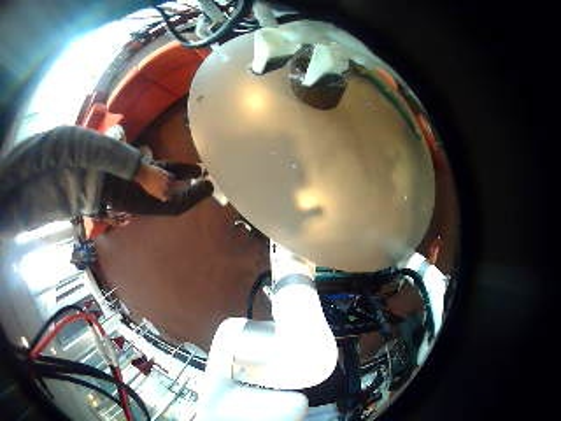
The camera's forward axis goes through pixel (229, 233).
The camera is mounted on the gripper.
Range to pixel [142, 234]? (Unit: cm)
158.6
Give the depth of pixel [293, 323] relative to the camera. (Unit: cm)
13.9
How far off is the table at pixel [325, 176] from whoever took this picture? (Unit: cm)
21.6
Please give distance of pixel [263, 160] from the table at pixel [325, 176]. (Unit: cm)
13.3
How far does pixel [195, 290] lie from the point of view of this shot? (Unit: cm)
146.1
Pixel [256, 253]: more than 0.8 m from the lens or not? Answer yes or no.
yes
